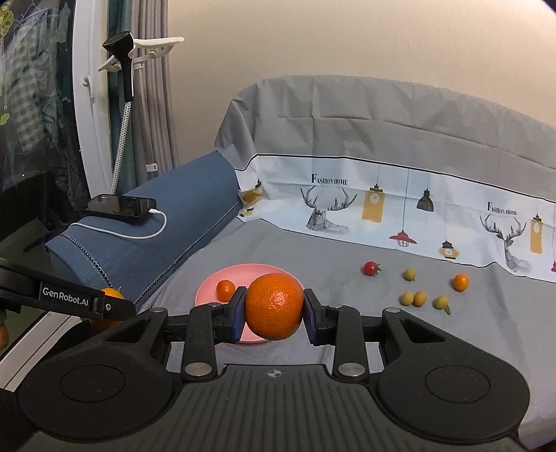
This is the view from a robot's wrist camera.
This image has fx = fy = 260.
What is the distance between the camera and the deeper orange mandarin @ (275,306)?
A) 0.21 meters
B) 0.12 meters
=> B
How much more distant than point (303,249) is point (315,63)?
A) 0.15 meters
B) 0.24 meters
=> A
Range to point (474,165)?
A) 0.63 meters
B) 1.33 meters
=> A
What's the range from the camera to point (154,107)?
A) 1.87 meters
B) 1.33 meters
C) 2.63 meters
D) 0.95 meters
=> D
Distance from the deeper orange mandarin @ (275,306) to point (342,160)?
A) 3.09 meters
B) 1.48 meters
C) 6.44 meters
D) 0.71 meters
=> D
